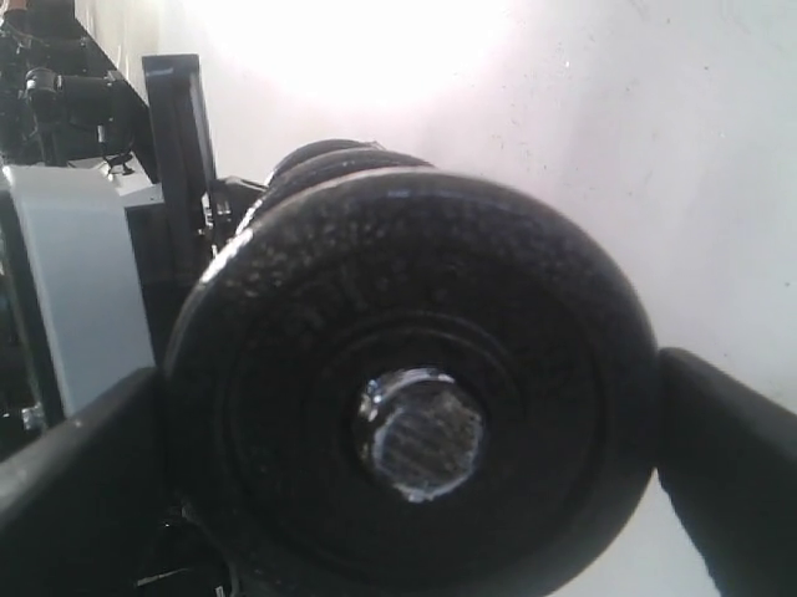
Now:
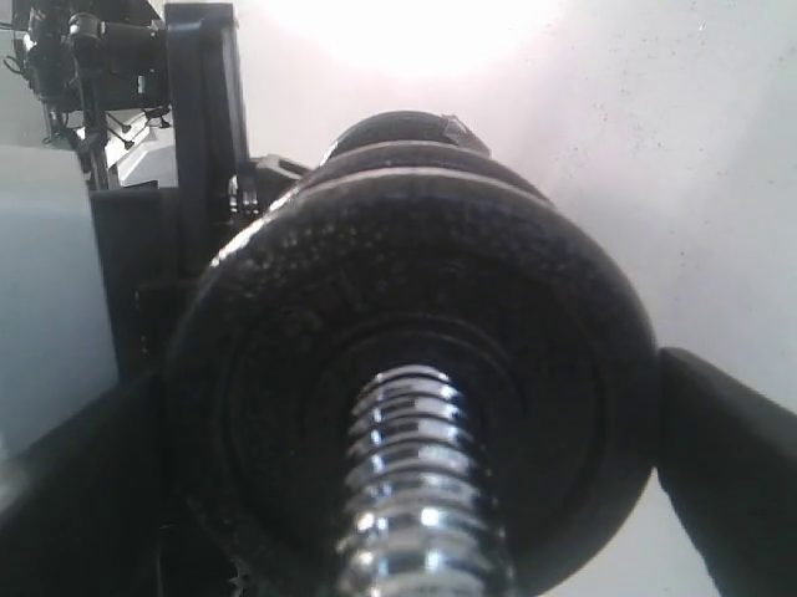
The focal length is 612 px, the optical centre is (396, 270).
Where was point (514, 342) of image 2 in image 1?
moved
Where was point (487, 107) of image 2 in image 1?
[408, 140]
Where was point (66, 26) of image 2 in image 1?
[23, 82]
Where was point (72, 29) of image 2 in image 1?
[29, 84]
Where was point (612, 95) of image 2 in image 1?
[505, 125]
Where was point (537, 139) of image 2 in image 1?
[450, 167]
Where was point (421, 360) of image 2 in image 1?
moved
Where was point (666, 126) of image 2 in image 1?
[549, 150]
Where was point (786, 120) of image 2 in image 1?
[636, 140]
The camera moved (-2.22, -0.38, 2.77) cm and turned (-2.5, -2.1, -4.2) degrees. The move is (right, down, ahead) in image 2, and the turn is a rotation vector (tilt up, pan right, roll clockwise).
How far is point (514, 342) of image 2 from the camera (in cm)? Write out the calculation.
Same point in image 1: it moved, so can't triangulate
Depth ≈ 9.2 cm
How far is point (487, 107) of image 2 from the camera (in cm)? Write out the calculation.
Same point in image 1: (408, 140)
Lens distortion: small
Corrected for the turn = (408, 140) rotated by (2.5, 2.1, 4.2) degrees = (441, 114)
Parallax in x = 441 - 487 = -46 px
Pixels from centre = 441 - 396 = 45 px
Depth = (focal length * move right - pixels from centre * move ahead) / parallax = (612 * (-2.22) - 45 * 2.77) / (-46) = (-1358.64 - 124.65) / (-46) = -1483.29 / (-46) = 32.2 cm
